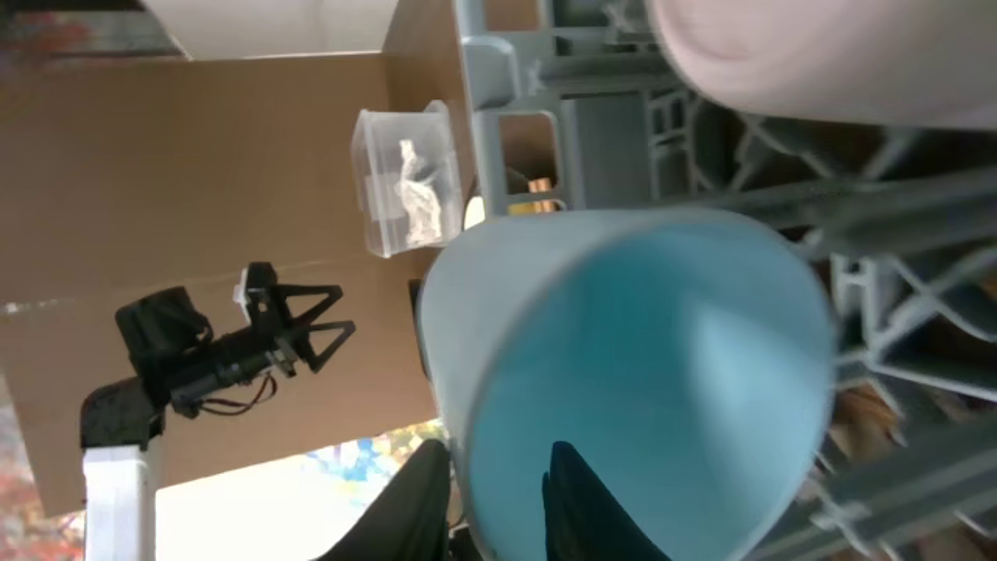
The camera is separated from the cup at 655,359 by 6 in.
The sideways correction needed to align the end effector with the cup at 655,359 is 2 in right.
